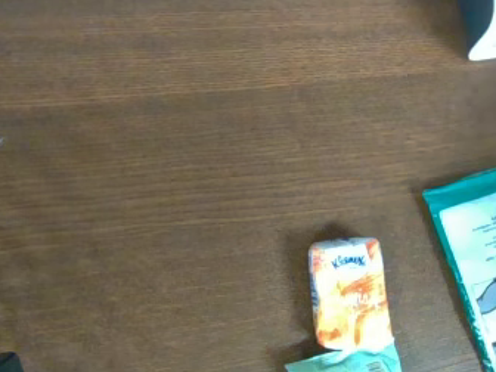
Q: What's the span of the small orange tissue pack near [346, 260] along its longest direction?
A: 8.0 centimeters
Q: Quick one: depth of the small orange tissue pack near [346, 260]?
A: 34.8 centimeters
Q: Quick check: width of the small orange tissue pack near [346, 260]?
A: 5.2 centimeters
